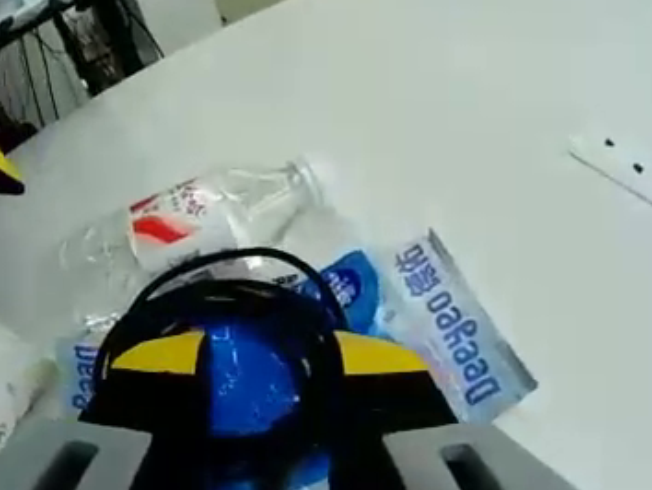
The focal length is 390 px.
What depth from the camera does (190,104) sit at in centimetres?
34.9

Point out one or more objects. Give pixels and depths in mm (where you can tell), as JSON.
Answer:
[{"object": "white table", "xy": [479, 63], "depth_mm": 329}, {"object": "clear plastic bottle", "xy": [194, 216]}, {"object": "blue packet", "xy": [452, 326], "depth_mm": 170}]

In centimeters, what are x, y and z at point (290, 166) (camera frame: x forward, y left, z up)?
(21.4, 2.0, 4.4)

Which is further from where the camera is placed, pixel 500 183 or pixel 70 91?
pixel 70 91

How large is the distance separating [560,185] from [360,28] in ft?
0.986

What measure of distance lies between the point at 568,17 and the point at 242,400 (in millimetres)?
550

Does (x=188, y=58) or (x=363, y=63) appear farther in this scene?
(x=188, y=58)

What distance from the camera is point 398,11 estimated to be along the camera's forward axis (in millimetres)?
423

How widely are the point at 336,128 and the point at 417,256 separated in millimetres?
144

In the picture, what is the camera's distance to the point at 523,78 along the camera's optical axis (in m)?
0.307

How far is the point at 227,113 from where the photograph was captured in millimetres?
329

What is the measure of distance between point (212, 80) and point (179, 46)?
5.418 ft

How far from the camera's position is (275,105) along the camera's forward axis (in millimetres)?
327

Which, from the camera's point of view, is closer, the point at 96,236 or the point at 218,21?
the point at 96,236

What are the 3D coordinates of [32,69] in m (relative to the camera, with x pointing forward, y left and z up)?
(1.177, 1.243, 0.700)

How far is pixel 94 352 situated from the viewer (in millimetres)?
180

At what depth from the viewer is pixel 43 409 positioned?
173 millimetres

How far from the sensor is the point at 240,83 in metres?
0.359
